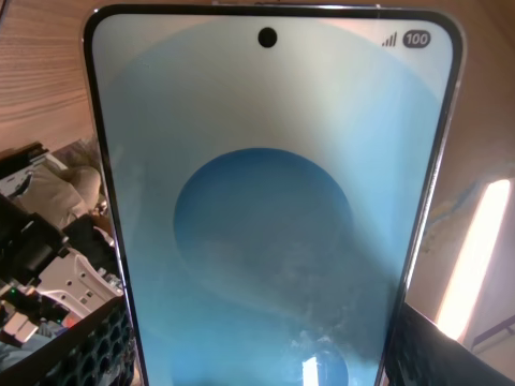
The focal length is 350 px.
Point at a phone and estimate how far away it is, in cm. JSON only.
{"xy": [270, 106], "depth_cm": 7.0}
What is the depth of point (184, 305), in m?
0.091
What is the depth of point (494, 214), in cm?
212.2
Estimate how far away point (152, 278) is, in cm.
8.7
